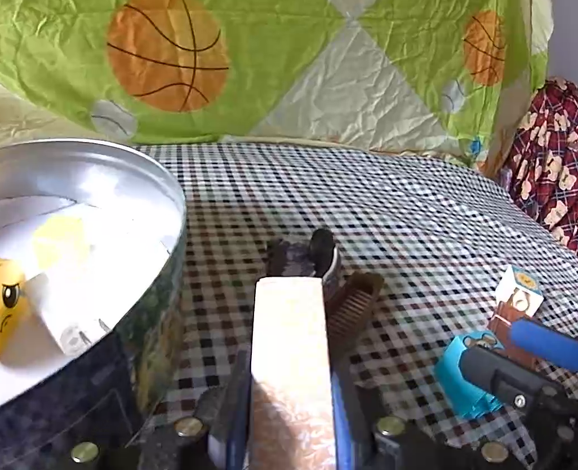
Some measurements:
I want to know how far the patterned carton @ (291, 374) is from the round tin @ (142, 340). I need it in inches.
2 inches.
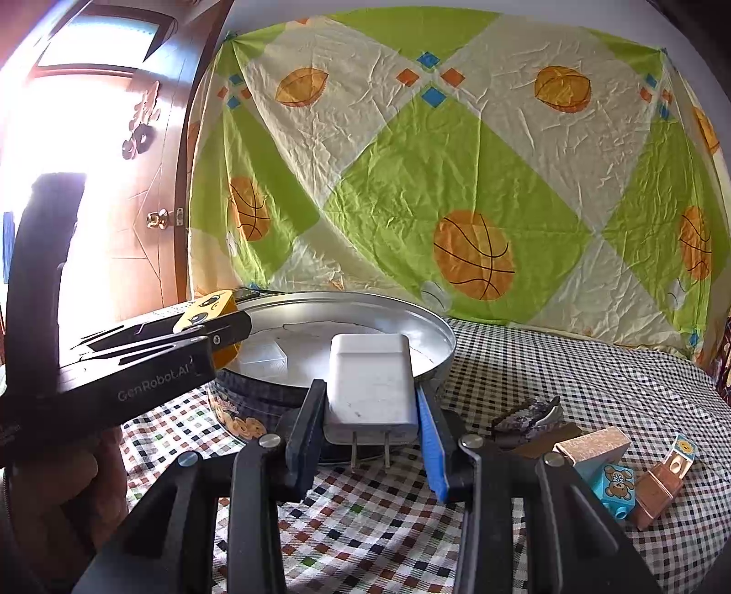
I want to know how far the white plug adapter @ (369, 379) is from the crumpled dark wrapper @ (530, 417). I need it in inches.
7 inches.
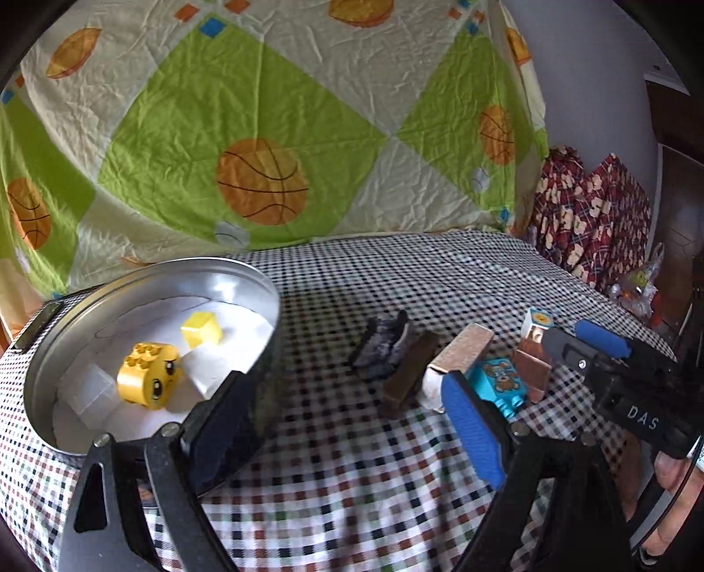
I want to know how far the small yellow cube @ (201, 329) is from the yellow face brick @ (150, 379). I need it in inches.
3 inches.
